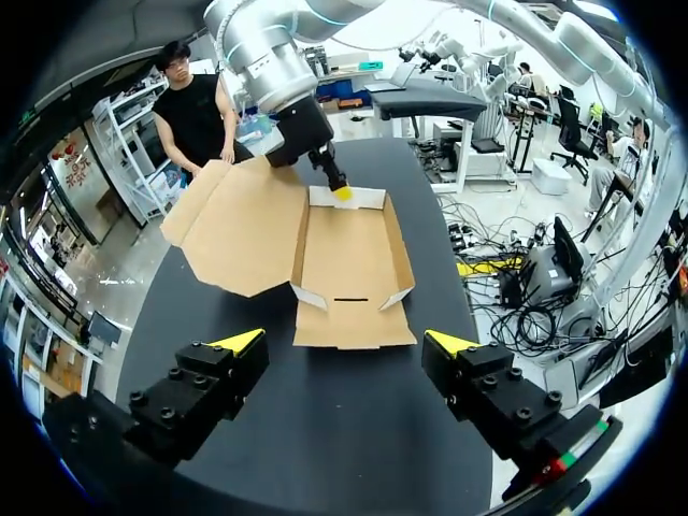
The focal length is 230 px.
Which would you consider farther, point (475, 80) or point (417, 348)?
point (475, 80)

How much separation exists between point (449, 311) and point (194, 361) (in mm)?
299

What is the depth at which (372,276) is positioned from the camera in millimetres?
313

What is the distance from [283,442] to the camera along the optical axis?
0.197 metres

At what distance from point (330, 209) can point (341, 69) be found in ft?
14.566

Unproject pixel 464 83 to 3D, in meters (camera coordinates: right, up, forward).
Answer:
(1.096, 1.557, 1.439)

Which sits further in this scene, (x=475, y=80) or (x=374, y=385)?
(x=475, y=80)

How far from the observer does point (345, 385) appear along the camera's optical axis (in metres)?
0.242

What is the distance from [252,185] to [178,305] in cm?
29.2

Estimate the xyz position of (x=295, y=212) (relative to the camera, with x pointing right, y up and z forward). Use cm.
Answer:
(-7.3, 5.8, 32.0)

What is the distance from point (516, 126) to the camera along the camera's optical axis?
2.511 meters

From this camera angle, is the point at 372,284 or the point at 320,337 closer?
the point at 320,337

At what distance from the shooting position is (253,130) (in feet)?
10.048

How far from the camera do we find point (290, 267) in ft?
0.884

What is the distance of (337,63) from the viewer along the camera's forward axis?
3.209 m

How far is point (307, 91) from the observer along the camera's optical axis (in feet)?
0.830

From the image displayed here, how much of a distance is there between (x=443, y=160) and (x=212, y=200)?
6.336 feet

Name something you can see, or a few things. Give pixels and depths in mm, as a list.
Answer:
- box [349,263]: 324 mm
